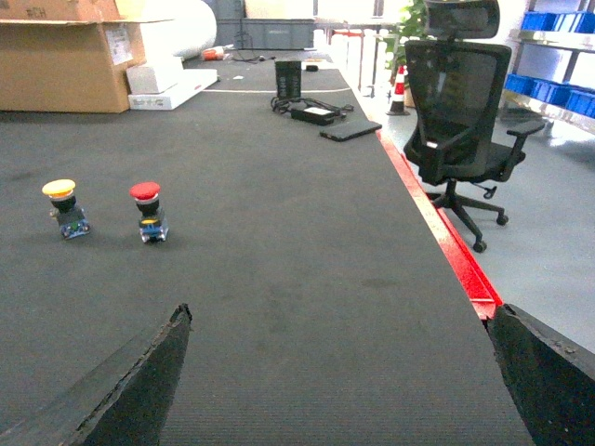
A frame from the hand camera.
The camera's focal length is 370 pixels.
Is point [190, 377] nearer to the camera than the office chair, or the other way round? point [190, 377]
